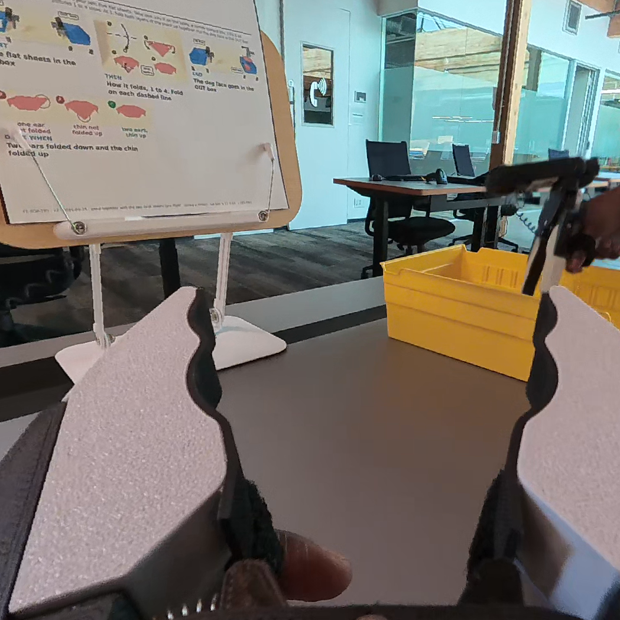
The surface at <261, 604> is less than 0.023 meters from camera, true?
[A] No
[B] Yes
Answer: [A] No
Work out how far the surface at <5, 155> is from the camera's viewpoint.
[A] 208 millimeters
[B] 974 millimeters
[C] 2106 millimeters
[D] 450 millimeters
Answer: [D] 450 millimeters
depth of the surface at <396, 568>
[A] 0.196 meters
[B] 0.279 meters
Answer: [B] 0.279 meters
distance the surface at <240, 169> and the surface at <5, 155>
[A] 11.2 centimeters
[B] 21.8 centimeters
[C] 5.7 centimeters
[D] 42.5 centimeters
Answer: [B] 21.8 centimeters
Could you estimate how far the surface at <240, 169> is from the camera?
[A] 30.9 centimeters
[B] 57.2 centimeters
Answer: [B] 57.2 centimeters
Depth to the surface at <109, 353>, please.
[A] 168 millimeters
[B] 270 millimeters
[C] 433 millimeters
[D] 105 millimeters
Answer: [D] 105 millimeters
